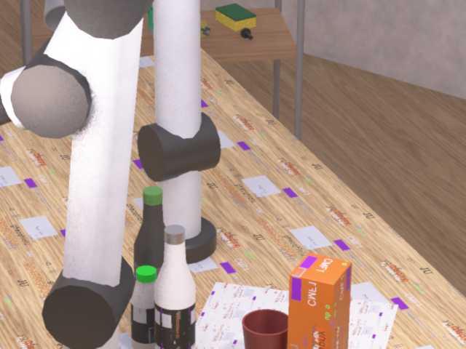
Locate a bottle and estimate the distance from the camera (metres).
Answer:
(143, 309), 2.662 metres

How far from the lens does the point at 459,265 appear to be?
13.997 feet

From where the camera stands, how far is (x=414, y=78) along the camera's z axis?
5221 mm

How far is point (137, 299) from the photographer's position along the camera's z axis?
2.658 meters

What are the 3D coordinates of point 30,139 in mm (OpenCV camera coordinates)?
(-381, -66, 3361)

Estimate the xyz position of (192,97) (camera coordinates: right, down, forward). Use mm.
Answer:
(-64, -123, 2838)

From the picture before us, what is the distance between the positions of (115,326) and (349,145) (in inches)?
96.00

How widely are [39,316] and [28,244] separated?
0.775 feet

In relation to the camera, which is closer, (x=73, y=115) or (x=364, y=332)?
(x=73, y=115)

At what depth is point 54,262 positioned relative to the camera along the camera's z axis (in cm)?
293.9

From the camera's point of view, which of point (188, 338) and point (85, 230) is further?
point (188, 338)

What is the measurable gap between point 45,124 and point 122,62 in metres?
0.135

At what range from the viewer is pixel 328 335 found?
2.508 m

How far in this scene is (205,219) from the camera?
300.4 cm

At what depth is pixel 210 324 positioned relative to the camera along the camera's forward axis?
2.769m

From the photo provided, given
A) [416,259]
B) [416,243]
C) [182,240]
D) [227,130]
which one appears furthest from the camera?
[416,243]

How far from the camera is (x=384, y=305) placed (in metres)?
2.825

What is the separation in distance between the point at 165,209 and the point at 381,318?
403mm
